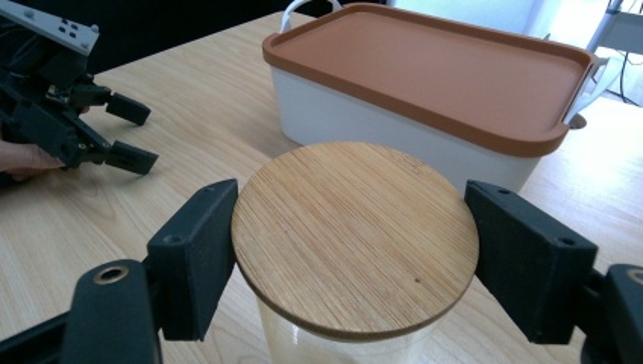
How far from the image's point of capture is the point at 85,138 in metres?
0.273

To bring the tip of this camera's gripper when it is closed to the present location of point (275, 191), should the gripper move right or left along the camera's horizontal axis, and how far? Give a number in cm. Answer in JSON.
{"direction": "left", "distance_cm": 2.1}

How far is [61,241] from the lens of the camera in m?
0.262

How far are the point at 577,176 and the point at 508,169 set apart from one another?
0.154 meters

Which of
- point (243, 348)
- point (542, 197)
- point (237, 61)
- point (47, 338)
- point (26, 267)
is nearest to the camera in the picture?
point (47, 338)

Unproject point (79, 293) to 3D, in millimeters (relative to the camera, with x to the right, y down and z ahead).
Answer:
(-42, 19, 57)

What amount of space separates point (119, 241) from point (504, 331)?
28.6 cm

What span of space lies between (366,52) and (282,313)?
290mm

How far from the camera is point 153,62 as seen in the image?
1.666 ft

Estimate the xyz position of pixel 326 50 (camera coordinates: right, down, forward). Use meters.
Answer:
(0.006, -0.125, 0.310)

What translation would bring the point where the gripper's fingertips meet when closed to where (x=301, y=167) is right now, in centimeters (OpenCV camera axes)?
(-1.4, -1.2, -2.0)

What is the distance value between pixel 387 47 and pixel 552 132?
17.3 centimetres

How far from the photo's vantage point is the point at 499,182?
222mm

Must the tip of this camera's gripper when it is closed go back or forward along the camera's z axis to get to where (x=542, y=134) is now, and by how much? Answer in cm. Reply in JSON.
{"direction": "forward", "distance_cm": 8.3}

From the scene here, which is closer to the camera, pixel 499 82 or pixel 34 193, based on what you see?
pixel 499 82

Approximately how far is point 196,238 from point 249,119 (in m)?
0.339

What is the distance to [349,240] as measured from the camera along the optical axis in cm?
7.4

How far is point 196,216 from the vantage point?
0.239 feet

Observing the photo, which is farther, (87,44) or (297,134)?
(297,134)

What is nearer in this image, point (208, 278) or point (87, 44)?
point (208, 278)

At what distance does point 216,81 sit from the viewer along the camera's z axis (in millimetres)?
461

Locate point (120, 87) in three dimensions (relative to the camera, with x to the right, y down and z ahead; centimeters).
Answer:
(-27.6, -13.2, 45.2)

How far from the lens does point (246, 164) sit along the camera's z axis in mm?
328

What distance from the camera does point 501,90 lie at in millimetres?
250

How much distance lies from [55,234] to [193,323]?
0.278 m

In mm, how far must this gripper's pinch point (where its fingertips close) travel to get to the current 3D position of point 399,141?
156

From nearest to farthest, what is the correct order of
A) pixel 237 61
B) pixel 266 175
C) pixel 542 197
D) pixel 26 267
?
1. pixel 266 175
2. pixel 26 267
3. pixel 542 197
4. pixel 237 61
